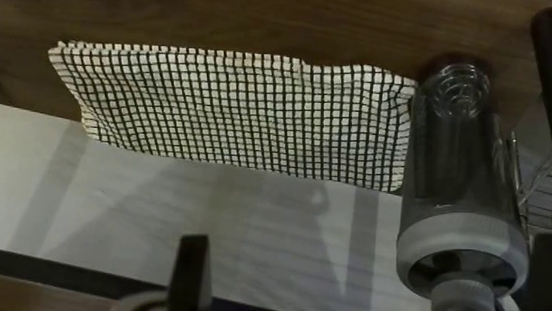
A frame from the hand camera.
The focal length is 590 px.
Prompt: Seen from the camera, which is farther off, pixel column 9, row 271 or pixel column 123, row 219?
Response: pixel column 123, row 219

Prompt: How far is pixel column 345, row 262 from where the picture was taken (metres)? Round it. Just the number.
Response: 0.79

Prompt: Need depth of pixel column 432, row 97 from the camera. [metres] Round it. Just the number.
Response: 0.58

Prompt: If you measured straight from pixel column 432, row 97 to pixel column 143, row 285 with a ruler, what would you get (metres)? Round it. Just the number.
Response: 0.40

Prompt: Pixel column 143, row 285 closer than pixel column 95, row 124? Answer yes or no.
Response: Yes

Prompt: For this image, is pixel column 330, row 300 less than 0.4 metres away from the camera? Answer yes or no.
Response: No

